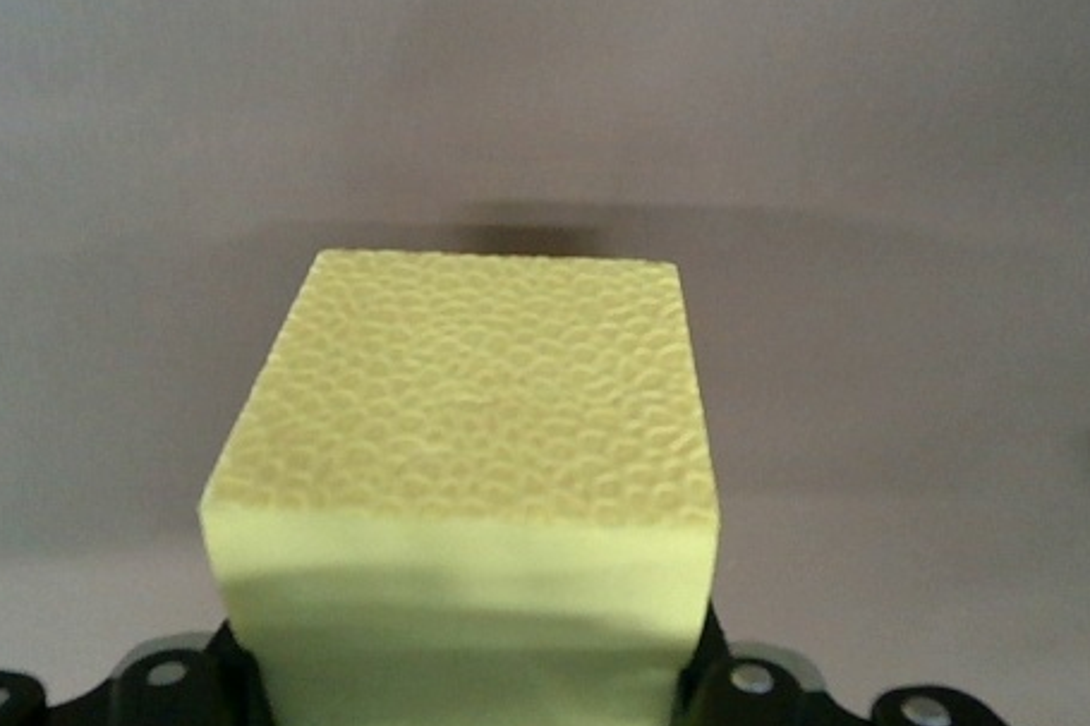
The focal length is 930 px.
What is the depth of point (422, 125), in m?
0.172
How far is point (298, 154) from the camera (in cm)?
17.5
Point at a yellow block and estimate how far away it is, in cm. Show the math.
Position in the image: (458, 506)
Endpoints: (203, 527), (715, 547)
Size in pixels = sqrt((715 - 203)^2 + (547 - 527)^2) = 512 px
Real size ≈ 6.0 cm
Distance from the camera = focal length * real size / size in pixels = 930 * 6.0 / 512 = 10.9 cm
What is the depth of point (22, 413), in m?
0.205
